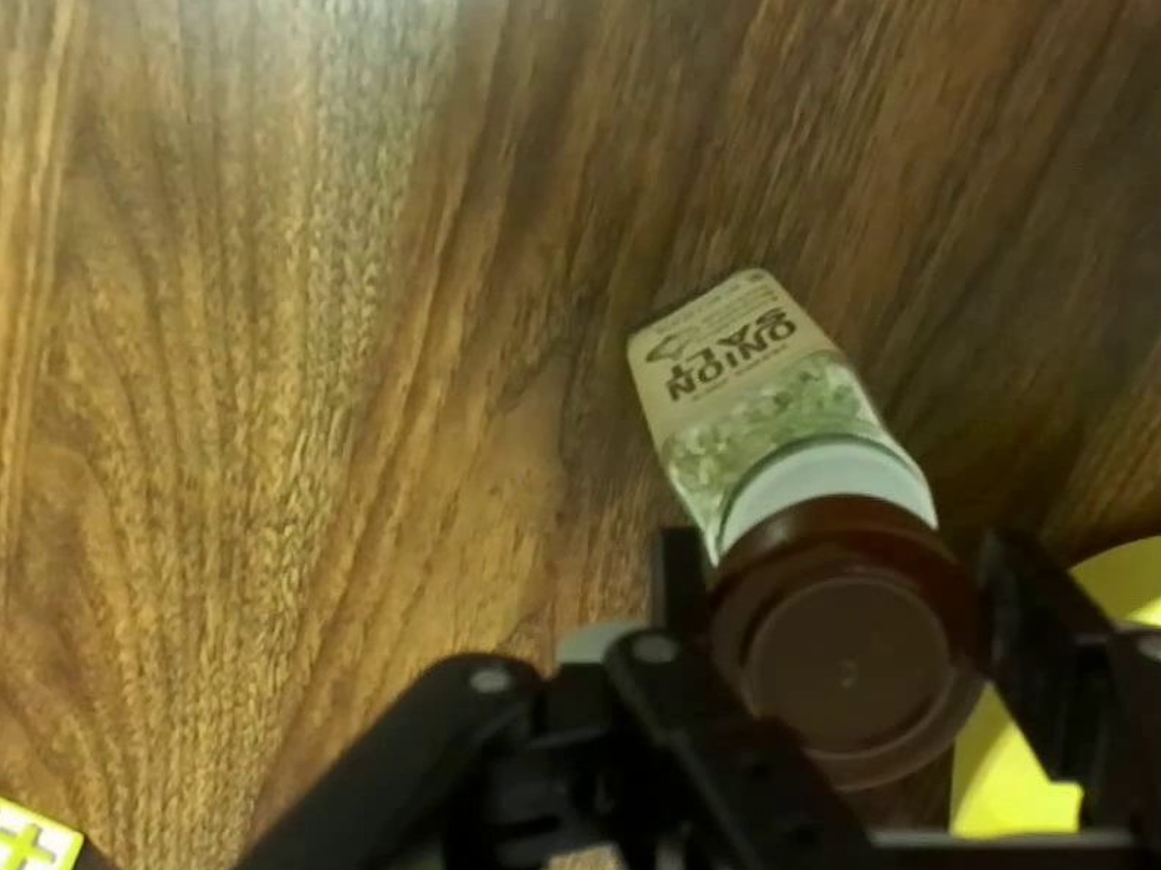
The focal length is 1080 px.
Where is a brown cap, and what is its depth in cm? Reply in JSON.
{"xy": [847, 616], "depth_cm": 16.2}
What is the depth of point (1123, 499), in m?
0.32
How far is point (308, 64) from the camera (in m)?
0.24
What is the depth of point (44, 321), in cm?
26.1
